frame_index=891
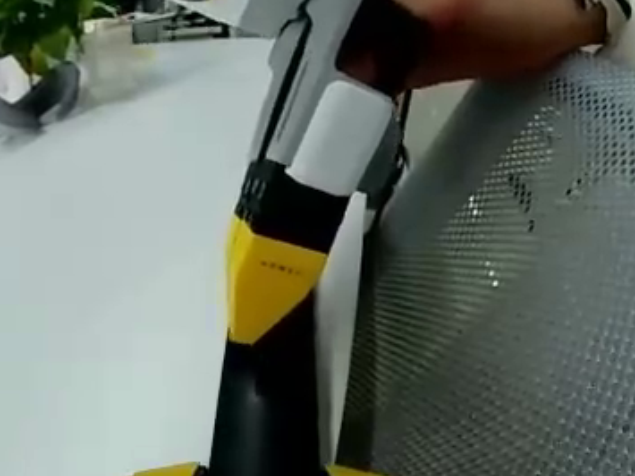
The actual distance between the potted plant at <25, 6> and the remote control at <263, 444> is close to 668 millimetres.
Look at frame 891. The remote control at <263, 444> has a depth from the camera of 103 millimetres.
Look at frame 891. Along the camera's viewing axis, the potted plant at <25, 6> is 374 millimetres out.
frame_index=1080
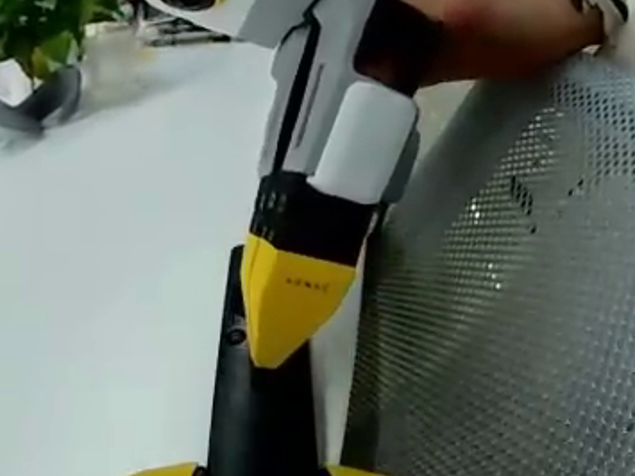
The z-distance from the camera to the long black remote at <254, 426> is 117 millimetres.
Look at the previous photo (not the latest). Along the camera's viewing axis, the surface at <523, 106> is 150 millimetres out.
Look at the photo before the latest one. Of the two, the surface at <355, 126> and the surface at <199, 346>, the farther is the surface at <199, 346>.
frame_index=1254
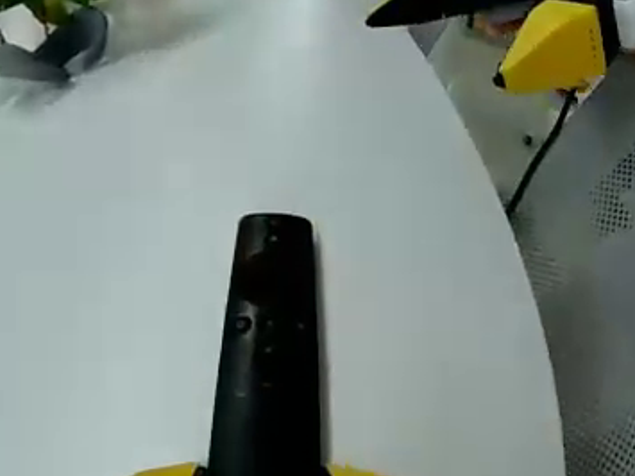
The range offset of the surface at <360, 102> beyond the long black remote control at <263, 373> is 224 millimetres.
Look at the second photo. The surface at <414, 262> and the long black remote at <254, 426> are 116 millimetres apart.
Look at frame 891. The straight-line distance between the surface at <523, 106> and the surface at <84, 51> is 610 millimetres.
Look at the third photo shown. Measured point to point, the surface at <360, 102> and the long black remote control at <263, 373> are 289 millimetres apart.
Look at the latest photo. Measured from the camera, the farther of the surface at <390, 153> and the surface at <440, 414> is the surface at <390, 153>.
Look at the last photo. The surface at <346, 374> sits 153 millimetres from the camera.
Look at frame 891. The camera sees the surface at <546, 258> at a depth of 117 millimetres.
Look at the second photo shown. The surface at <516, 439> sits 98 millimetres from the camera.
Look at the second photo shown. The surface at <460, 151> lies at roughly 189 millimetres from the camera.
